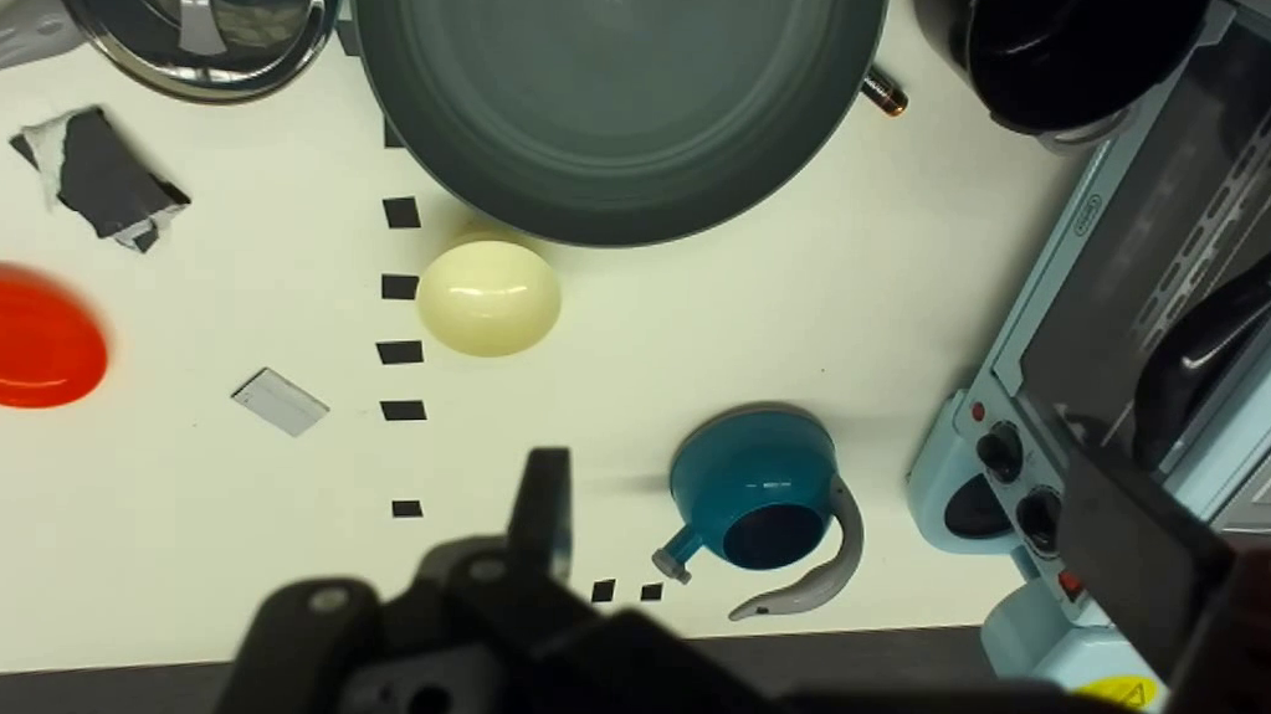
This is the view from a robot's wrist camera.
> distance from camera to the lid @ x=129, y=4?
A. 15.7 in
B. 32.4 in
A. 15.7 in
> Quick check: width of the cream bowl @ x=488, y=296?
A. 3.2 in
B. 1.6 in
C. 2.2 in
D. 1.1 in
A. 3.2 in
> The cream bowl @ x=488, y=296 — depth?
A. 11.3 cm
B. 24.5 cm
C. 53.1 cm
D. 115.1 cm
C. 53.1 cm
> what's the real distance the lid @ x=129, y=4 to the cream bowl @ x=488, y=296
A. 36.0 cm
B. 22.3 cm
B. 22.3 cm
